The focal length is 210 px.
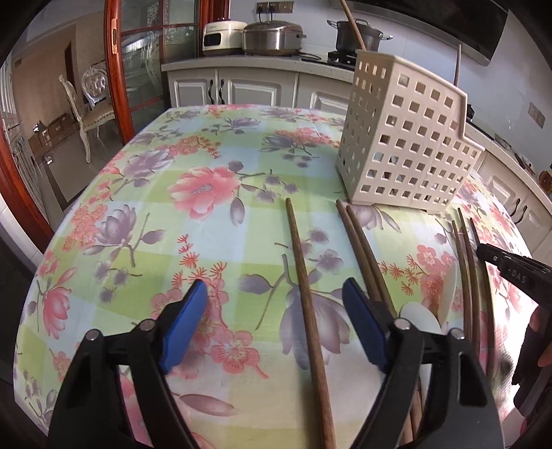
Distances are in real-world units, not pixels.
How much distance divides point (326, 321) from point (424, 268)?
0.113 meters

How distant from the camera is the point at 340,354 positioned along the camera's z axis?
0.115 metres

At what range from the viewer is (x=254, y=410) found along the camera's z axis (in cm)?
8.9

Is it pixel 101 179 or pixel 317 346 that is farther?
pixel 101 179

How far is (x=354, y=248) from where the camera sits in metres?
0.171

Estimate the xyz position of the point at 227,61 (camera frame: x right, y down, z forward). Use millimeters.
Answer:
(-199, -688, 669)

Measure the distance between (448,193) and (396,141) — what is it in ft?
0.368

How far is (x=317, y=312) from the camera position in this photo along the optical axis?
13.5 centimetres

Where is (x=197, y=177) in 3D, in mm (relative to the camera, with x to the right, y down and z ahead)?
(-87, -56, 223)

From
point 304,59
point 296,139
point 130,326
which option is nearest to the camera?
point 130,326

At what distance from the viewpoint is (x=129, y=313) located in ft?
0.390

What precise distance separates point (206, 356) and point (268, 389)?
4.3 cm

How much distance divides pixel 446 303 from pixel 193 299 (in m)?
0.178

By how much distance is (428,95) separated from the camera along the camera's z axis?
11.1 centimetres

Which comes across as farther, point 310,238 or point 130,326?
point 310,238

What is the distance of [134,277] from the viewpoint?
0.138 meters

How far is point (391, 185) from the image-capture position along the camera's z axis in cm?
18.6

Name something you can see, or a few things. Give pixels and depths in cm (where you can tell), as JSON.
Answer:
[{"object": "white perforated utensil basket", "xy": [407, 145], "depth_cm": 15.1}, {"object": "chair", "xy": [99, 117]}]
